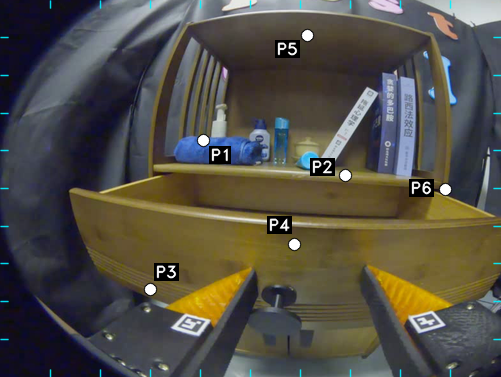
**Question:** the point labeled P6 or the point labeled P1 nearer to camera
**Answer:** the point labeled P6

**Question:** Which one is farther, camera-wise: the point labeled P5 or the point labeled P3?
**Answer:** the point labeled P5

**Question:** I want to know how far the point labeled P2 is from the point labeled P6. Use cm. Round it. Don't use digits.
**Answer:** nineteen centimetres

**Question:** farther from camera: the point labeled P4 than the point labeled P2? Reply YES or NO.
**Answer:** NO

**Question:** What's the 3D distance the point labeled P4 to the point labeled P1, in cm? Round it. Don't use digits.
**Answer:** thirty-four centimetres

